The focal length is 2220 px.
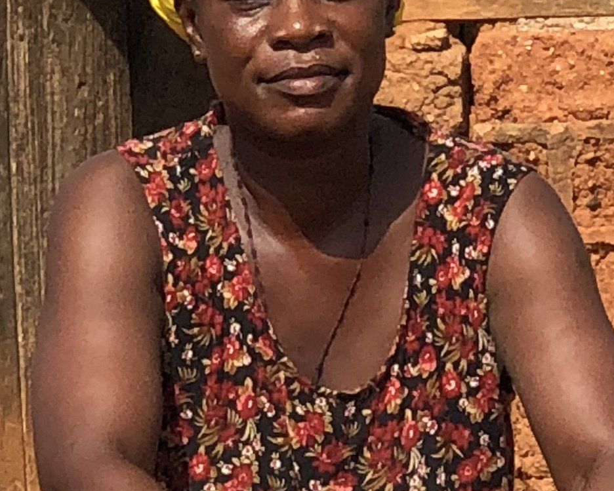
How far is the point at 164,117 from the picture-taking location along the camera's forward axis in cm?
704

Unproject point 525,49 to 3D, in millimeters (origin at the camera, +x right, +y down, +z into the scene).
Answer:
(562, -505, 5722)

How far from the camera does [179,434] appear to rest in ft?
11.1

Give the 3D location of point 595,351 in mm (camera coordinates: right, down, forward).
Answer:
(435, 160, 3329)

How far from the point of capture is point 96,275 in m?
3.29

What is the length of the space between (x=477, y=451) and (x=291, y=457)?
11.7 inches

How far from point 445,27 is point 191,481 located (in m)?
2.61

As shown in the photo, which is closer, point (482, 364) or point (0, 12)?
point (482, 364)

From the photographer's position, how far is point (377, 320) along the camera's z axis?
3.50 metres

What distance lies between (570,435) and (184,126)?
0.82 metres

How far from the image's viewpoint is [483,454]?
3.45m

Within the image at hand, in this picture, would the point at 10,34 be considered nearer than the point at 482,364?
No

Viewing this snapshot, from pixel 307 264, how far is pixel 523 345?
39cm

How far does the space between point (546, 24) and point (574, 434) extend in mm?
2621

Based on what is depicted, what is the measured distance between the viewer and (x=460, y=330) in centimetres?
346

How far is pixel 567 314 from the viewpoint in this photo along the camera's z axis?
3352mm

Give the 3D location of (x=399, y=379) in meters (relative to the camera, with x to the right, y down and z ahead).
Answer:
(0.14, 0.21, 3.44)

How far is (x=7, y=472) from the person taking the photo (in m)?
6.48

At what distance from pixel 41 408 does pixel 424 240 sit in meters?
0.67

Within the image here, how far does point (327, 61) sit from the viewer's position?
3.26 m

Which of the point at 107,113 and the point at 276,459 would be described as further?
the point at 107,113
